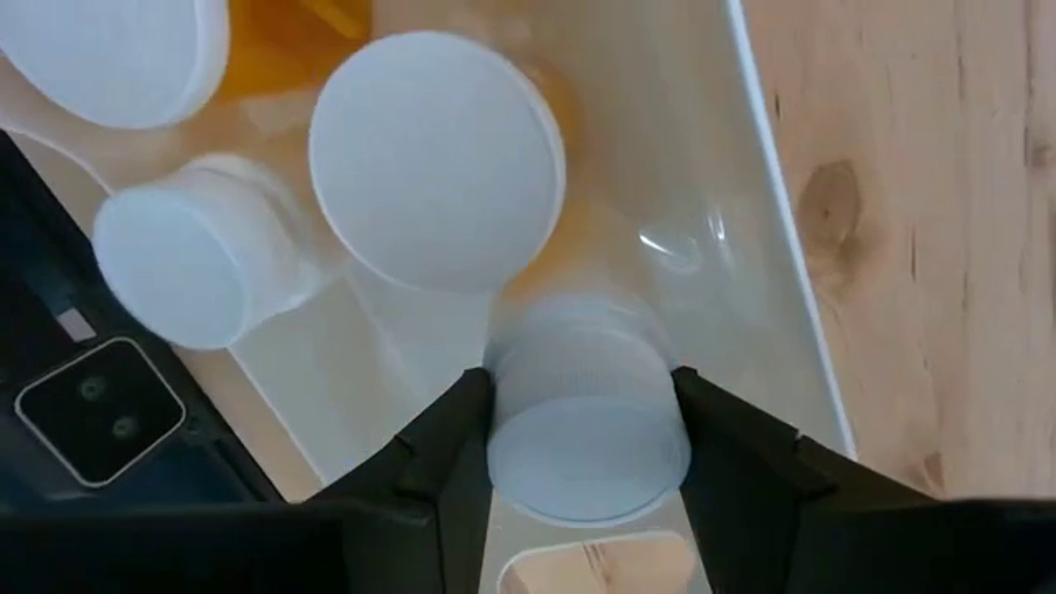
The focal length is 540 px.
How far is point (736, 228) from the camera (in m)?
0.158
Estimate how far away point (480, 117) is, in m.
0.086
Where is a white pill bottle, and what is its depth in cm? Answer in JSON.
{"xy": [586, 433], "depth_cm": 8.6}
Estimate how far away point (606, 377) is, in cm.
8.7
